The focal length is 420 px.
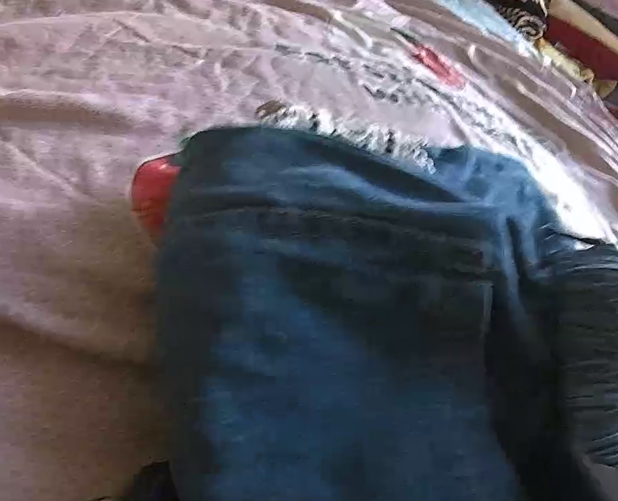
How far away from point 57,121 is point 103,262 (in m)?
0.091

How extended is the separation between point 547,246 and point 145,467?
124 mm

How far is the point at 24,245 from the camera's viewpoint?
4.69 inches

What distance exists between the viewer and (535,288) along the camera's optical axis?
0.098m

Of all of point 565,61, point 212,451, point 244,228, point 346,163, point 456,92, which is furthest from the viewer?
point 565,61

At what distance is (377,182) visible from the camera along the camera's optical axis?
11.5 cm

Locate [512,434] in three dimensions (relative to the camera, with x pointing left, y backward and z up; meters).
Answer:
(-0.047, -0.082, -0.042)

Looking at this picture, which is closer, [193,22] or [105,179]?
[105,179]

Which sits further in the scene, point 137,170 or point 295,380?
point 137,170

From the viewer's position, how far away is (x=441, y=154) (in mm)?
164

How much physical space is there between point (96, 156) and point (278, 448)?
0.142 meters

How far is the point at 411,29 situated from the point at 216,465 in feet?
1.489

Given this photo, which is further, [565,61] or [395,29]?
[565,61]

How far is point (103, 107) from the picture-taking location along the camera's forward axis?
0.175 m

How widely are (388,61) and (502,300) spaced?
273 millimetres

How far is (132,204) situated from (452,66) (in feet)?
1.168

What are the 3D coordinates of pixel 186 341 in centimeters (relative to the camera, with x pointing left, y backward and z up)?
(2.6, -8.5, -1.8)

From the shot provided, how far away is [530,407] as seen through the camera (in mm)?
85

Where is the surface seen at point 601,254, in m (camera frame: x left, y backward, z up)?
(-0.081, -0.097, 0.001)

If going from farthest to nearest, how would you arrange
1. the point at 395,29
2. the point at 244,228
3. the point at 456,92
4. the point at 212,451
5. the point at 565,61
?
the point at 565,61 → the point at 395,29 → the point at 456,92 → the point at 244,228 → the point at 212,451

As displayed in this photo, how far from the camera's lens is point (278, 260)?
0.093 m

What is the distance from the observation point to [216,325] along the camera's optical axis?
8.4cm

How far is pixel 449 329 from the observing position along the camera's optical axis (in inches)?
3.53
